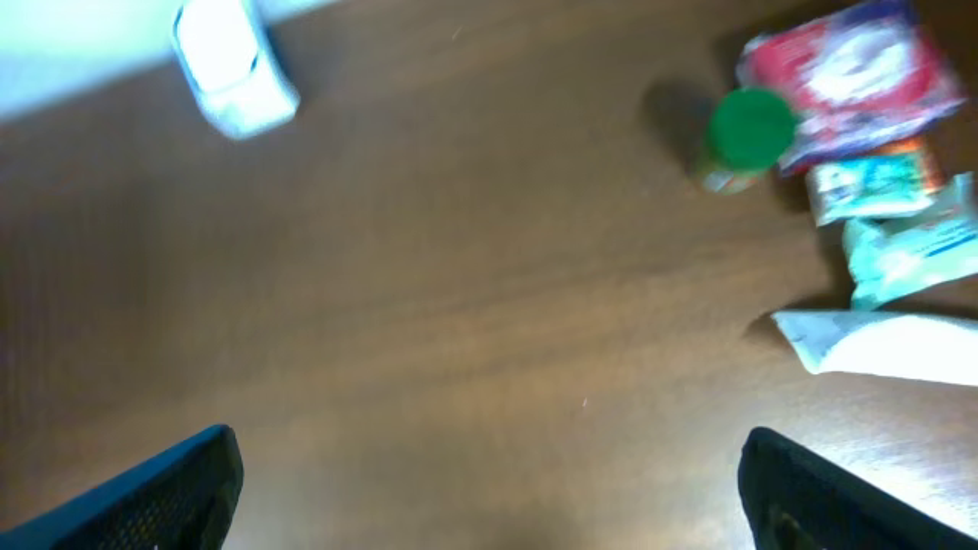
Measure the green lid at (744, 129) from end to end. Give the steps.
True span ≈ 6.7 cm
Edges: (709, 129), (795, 129)
Span in the image = 795 − 709 = 86 px
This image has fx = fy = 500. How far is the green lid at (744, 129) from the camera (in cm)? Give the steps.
Distance = focal length × true span / span in the image = 500 × 6.7 / 86 = 39.0 cm
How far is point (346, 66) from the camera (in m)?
0.59
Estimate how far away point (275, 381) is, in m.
0.53
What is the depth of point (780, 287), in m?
0.46
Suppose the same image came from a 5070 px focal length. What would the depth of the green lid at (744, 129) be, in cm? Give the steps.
Distance = focal length × true span / span in the image = 5070 × 6.7 / 86 = 395.0 cm
